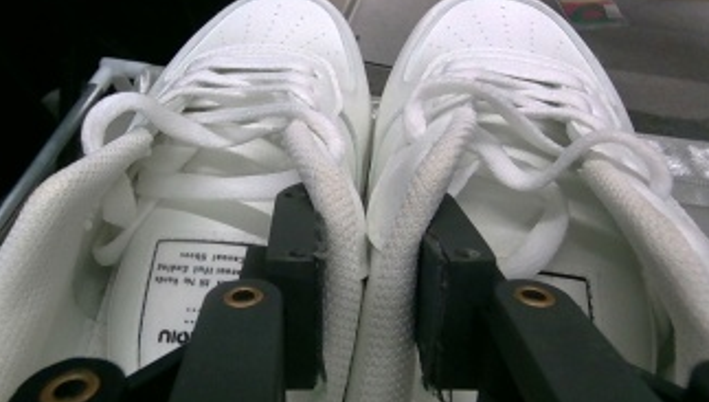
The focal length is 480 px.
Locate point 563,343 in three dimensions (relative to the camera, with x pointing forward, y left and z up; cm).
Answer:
(6.4, -2.7, -1.8)

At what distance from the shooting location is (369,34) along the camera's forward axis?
1454 mm

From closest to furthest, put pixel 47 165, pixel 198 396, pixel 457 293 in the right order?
pixel 198 396
pixel 457 293
pixel 47 165

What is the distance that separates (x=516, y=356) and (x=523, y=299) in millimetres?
11

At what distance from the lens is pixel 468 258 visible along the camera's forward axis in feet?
0.257

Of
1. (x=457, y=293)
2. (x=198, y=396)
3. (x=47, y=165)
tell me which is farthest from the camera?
(x=47, y=165)

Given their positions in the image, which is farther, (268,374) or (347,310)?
(347,310)

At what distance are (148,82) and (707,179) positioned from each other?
35.6 centimetres

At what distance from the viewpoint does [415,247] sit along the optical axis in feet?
0.295

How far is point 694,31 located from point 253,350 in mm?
1889

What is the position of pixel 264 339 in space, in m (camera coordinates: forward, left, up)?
(0.062, 0.012, -0.018)

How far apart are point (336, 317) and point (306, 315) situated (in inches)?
0.52

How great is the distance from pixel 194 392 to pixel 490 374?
46 mm

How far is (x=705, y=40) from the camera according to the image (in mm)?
1506

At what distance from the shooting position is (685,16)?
1573 mm

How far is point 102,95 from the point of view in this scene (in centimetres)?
33.4

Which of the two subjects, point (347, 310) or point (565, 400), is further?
point (347, 310)

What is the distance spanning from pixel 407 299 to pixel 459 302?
0.014 m

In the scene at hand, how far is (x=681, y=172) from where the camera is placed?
282 millimetres

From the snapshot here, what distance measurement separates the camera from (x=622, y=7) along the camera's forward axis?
1.612 metres

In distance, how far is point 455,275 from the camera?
0.255 feet

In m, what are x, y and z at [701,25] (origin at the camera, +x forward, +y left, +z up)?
(1.547, -1.076, 0.548)

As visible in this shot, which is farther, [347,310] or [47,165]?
[47,165]
